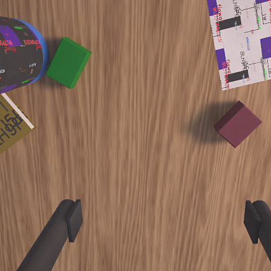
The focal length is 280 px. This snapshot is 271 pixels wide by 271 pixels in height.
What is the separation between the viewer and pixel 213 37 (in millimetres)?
274

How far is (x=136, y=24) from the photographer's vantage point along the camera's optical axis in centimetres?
27.7

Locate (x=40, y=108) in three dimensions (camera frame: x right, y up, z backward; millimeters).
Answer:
(-100, 29, -313)

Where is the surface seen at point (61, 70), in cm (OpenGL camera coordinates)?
(-7.1, 6.3, -28.1)

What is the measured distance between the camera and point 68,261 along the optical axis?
37.7cm

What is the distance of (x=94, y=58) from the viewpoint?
29.1 centimetres

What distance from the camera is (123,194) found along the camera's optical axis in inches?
13.33

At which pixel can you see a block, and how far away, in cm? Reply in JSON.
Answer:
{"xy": [68, 63], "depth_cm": 27.8}

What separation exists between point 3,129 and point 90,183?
10.9cm

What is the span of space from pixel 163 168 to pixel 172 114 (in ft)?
0.212

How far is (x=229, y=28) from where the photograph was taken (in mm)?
270

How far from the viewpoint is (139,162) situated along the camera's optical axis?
32.4cm

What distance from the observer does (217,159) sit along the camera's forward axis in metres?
0.315

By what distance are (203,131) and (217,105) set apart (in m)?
0.032
